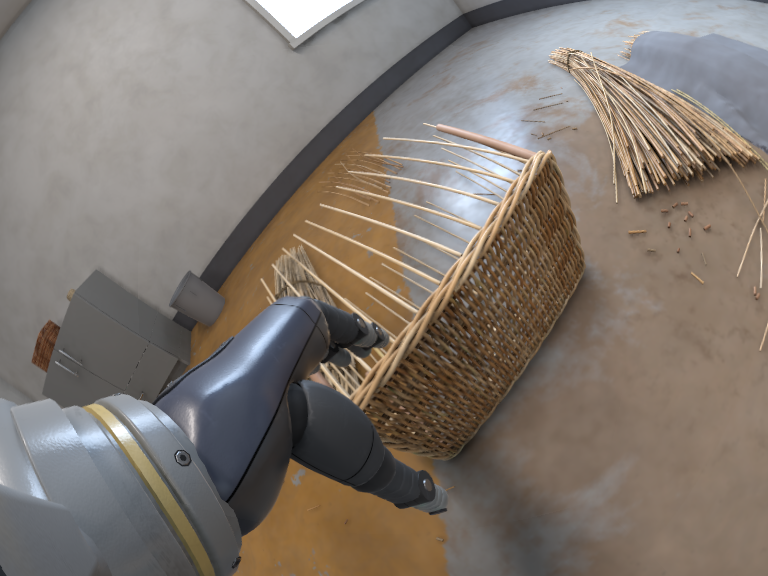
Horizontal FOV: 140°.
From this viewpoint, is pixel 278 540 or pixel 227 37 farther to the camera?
pixel 227 37

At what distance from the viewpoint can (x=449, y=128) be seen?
502 millimetres

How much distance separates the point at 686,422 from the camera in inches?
9.95

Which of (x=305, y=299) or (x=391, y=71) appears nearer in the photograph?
(x=305, y=299)

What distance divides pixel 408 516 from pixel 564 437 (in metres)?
0.288

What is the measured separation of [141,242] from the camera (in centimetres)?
151.4

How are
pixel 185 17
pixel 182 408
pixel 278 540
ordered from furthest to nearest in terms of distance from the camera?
1. pixel 185 17
2. pixel 278 540
3. pixel 182 408

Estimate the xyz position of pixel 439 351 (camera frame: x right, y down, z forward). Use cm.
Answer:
(6.0, 6.8, 32.9)

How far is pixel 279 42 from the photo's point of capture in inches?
58.48

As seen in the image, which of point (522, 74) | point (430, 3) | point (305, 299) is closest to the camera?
point (305, 299)

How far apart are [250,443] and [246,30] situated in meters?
2.237

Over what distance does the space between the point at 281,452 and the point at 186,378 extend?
0.034m

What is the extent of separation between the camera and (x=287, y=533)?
0.543 meters

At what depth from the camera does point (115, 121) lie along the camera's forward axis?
1165 mm

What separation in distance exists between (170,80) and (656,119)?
2214 mm

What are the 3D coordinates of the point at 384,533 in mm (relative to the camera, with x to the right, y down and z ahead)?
(1, 435, 436)

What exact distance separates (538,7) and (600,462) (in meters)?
2.739

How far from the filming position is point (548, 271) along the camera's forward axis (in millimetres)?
409

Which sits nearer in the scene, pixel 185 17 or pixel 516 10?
pixel 185 17

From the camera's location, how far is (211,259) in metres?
1.801

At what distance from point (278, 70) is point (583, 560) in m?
2.372

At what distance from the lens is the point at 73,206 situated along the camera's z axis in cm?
118.0

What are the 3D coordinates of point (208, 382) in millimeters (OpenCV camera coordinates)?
(-47, 25, 72)
